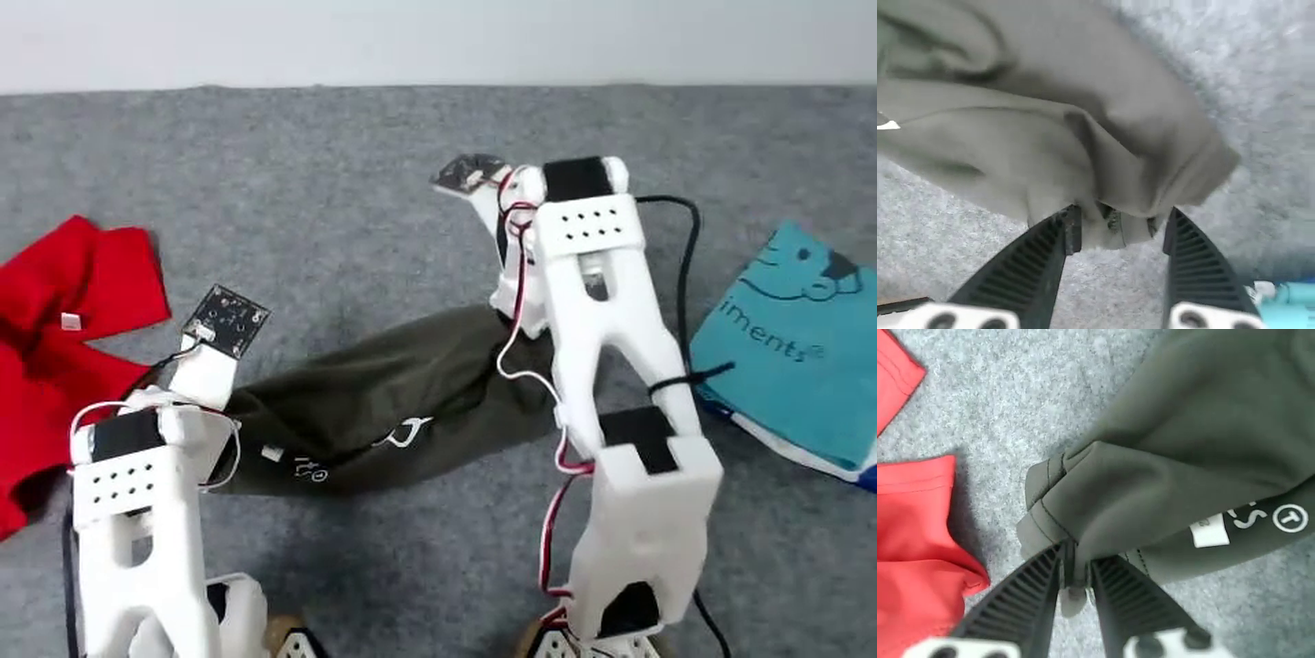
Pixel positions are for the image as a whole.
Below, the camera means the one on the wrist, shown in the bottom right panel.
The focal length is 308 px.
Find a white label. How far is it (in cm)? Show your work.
Location: (1210, 531)
Edges: (1192, 537), (1224, 528)
Size in the image = sqrt((1224 - 1192)^2 + (537 - 528)^2) = 33 px
Actual size: about 1.4 cm
Distance = focal length * actual size / size in the image = 308 * 1.4 / 33 = 13.1 cm
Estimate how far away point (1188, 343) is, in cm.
13.2
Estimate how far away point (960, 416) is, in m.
0.175
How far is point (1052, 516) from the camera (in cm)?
14.5
